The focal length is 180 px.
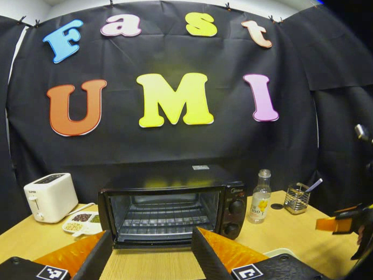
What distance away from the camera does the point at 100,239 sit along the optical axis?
103mm

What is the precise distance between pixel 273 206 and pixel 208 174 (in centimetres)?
36.5

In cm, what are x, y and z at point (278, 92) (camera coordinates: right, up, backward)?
(56.0, 33.1, -88.9)

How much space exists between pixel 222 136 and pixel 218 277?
2.578 ft

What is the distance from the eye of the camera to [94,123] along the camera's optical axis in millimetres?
732

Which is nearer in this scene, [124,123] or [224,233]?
[224,233]

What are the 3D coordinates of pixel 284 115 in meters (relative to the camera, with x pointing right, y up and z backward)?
(0.579, 0.176, -0.889)

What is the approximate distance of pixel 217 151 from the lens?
819mm

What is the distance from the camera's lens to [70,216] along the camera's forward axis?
47.5cm

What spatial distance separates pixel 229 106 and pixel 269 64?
1.521ft

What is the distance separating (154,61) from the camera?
2.662 feet

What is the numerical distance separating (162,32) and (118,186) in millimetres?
951

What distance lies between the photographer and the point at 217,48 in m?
0.867

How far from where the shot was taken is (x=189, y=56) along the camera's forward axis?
84.4 cm

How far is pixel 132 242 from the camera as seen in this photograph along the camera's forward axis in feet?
1.094

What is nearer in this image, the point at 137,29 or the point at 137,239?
the point at 137,239

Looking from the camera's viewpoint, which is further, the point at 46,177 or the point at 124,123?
the point at 124,123
